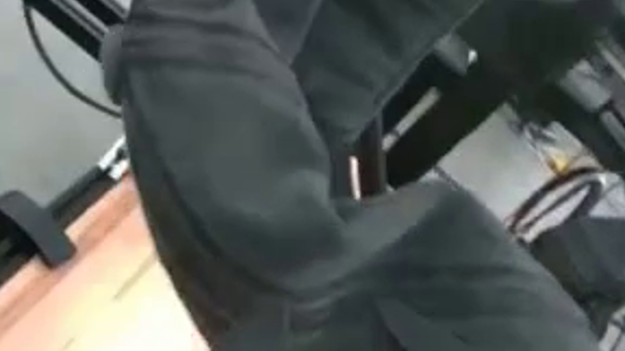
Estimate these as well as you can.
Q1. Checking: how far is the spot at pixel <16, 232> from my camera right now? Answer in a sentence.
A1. The spot at pixel <16, 232> sits about 43.6cm away.

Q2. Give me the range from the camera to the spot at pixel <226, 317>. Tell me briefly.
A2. 13.0cm from the camera.

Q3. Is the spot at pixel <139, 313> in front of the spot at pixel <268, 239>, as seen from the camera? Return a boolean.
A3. False

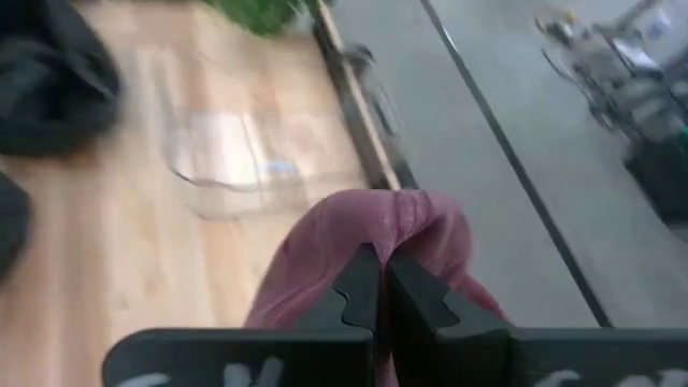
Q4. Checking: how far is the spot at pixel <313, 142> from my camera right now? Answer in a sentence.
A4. The spot at pixel <313, 142> sits about 49.4cm away.

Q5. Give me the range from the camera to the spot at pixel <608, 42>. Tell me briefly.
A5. 264.8cm from the camera.

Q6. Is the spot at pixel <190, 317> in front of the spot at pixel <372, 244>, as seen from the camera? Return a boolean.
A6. False

